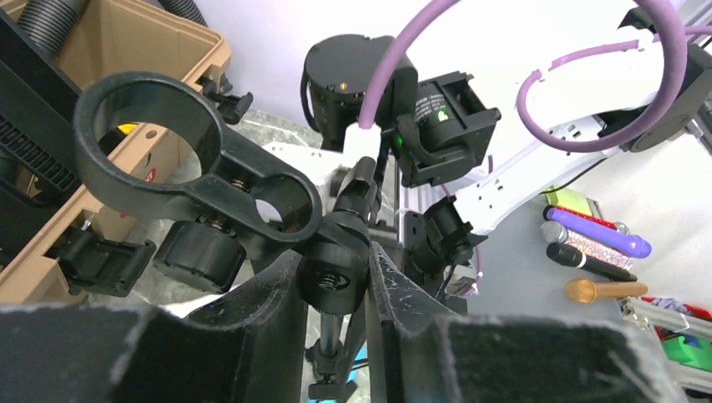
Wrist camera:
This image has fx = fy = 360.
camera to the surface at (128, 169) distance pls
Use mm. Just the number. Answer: 344
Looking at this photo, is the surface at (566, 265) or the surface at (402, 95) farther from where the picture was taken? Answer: surface at (566, 265)
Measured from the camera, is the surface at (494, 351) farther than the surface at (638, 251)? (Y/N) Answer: N
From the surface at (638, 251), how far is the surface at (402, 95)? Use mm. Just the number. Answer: 804
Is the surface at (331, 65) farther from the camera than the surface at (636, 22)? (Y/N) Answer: N
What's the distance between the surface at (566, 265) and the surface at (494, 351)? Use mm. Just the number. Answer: 837
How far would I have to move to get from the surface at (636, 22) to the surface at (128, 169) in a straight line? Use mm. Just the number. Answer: 494
